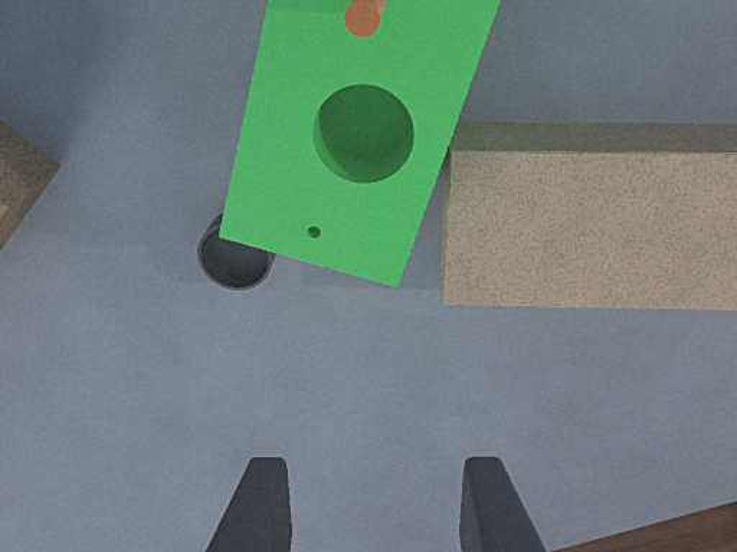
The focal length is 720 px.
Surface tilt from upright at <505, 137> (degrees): 0
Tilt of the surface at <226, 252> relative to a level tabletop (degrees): 0
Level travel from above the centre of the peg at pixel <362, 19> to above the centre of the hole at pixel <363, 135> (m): 0.05
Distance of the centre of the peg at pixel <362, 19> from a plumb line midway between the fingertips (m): 0.05
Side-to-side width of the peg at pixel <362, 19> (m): 0.01
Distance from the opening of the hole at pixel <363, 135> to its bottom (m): 0.03
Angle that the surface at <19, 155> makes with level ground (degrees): 90
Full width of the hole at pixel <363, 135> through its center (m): 0.04
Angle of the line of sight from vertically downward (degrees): 28
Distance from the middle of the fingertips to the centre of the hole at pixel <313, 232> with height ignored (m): 0.05
